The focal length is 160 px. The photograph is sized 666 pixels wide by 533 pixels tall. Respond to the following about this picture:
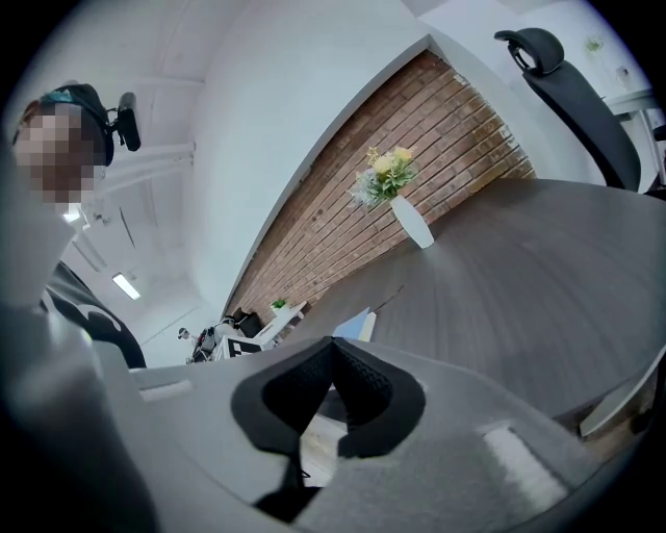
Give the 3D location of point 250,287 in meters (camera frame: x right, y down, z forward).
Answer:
(-1.084, 0.333, 1.893)

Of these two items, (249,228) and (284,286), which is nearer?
(249,228)

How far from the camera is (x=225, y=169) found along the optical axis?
3.355ft

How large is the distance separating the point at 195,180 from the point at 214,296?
2.169m

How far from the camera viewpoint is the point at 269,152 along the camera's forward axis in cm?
78.7

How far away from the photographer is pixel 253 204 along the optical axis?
3.376ft

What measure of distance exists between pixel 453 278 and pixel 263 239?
138.6 centimetres

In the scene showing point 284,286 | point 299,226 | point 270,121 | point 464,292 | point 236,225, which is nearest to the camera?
point 464,292

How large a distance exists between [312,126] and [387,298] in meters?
0.817

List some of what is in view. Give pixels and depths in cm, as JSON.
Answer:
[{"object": "notebook", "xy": [356, 326], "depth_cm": 38.9}]

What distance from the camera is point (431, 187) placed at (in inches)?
24.69

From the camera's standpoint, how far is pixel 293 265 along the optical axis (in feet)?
4.206

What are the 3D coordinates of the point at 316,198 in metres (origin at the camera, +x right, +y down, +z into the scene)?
(-0.106, -0.390, 0.926)

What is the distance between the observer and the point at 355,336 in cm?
34.7

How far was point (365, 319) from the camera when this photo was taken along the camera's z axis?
393 millimetres

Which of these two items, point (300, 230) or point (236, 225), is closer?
point (300, 230)

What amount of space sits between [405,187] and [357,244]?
406mm

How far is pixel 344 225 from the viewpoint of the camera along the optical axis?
91.8 centimetres
